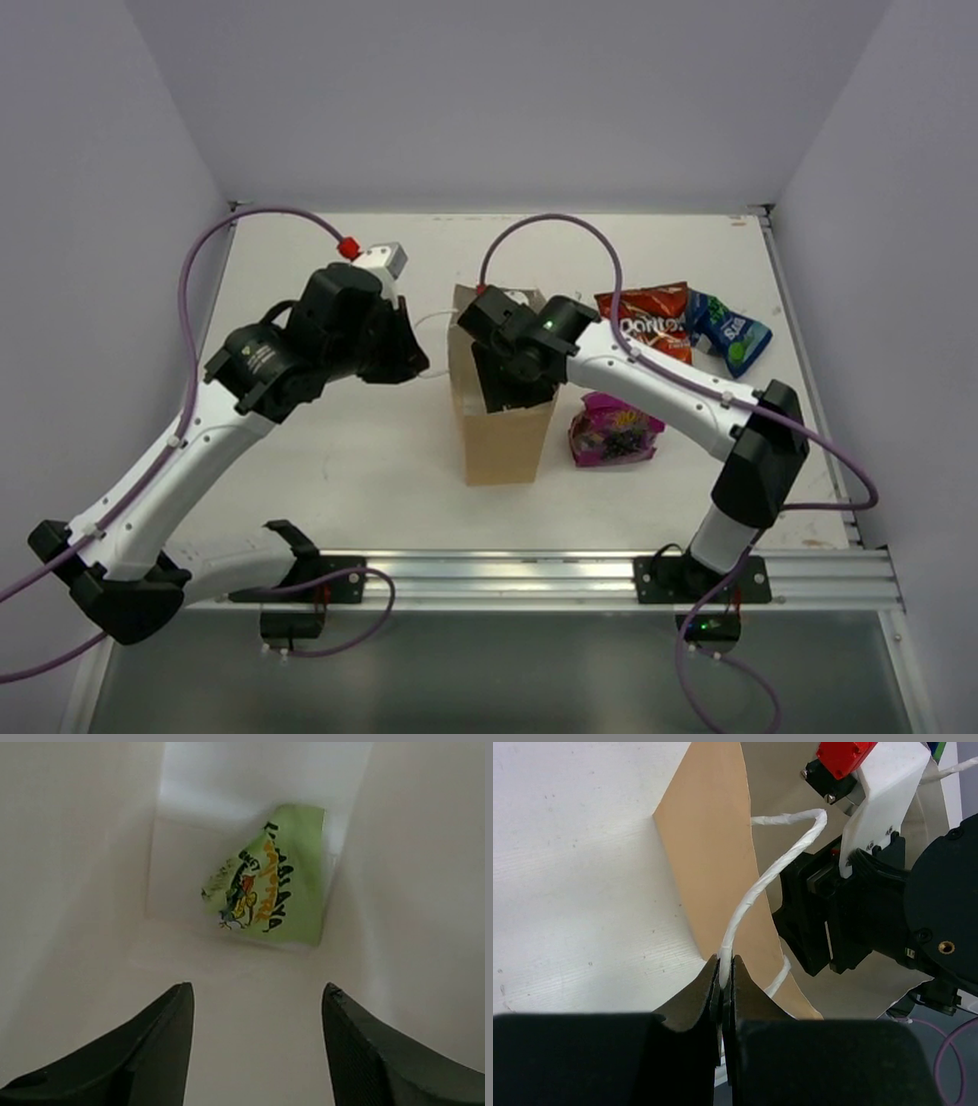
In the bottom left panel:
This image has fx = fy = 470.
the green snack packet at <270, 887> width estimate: 2.6 in.
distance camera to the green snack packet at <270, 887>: 10.9 in.
